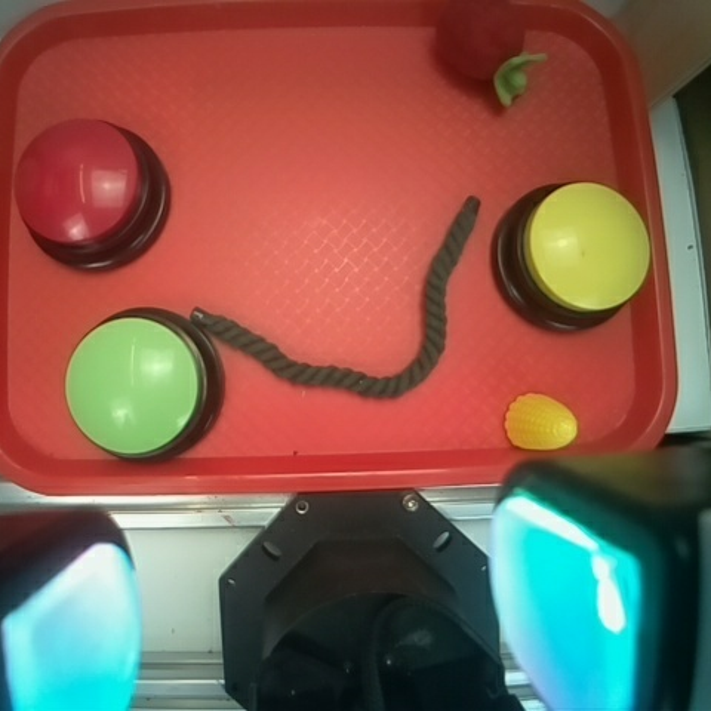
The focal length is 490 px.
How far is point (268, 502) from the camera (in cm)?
28.5
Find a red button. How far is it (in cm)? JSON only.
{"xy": [79, 178], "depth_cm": 25.0}
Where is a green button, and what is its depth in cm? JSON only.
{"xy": [134, 374], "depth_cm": 24.7}
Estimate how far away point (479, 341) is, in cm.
28.4
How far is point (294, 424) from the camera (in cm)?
28.0
